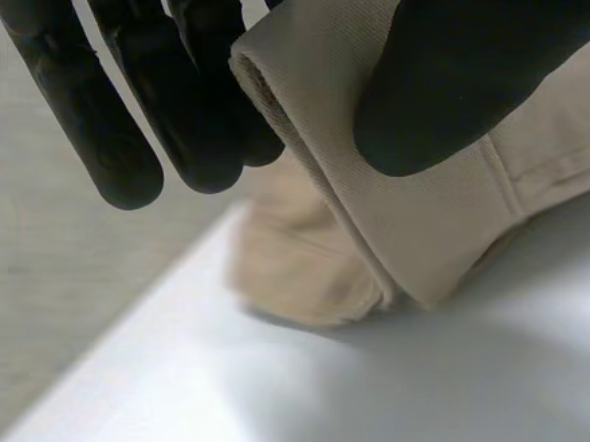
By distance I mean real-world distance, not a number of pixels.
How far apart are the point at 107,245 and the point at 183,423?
26.5 centimetres

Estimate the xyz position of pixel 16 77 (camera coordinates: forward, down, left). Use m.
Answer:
(0.444, -0.127, 0.245)

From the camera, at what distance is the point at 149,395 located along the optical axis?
314 mm

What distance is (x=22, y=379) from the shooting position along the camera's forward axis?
461 millimetres

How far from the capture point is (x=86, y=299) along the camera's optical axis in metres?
0.479

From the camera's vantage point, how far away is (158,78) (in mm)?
124

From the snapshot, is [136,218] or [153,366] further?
[136,218]

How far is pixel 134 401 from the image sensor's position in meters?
0.323

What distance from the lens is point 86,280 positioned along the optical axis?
1.570ft

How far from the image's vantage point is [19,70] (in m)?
0.445

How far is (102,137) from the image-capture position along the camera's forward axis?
11.6 cm

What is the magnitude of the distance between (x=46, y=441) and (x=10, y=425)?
110 mm

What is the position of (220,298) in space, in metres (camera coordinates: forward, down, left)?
(0.361, 0.052, 0.051)

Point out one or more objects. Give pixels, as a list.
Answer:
- shorts (428, 205)

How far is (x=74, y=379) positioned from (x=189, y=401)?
227mm

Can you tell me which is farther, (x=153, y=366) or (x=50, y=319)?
(x=50, y=319)

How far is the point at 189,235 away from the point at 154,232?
34mm
